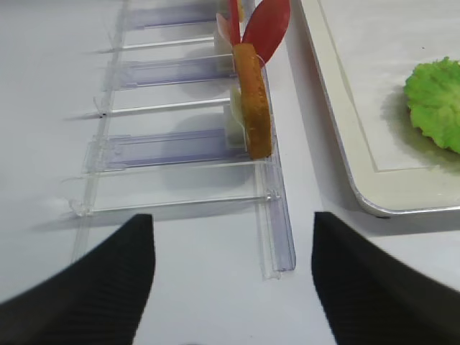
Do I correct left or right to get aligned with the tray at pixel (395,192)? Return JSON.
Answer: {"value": "right"}
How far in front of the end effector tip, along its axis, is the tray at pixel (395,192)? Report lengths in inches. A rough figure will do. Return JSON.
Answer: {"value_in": 7}
